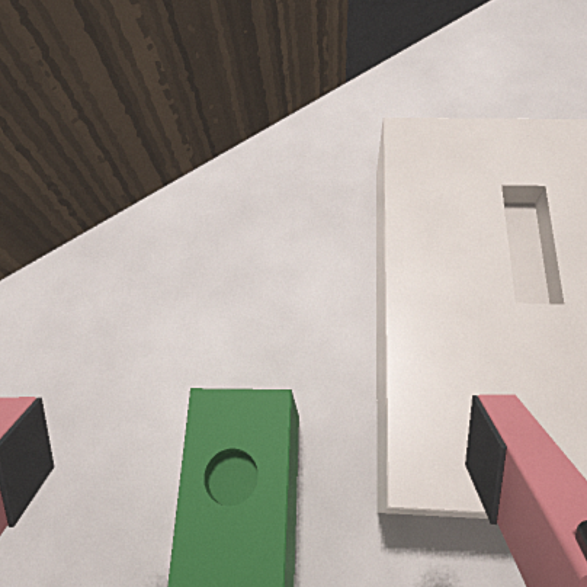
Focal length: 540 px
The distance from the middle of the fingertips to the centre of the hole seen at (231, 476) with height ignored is 2 cm.
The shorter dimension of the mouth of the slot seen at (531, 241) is 2 cm.
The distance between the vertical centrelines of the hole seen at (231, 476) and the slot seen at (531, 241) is 15 cm.
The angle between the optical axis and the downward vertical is 24°.
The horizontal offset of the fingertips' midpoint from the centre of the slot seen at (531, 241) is 13 cm.
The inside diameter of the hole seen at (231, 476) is 2 cm.
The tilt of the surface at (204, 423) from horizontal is 0°.
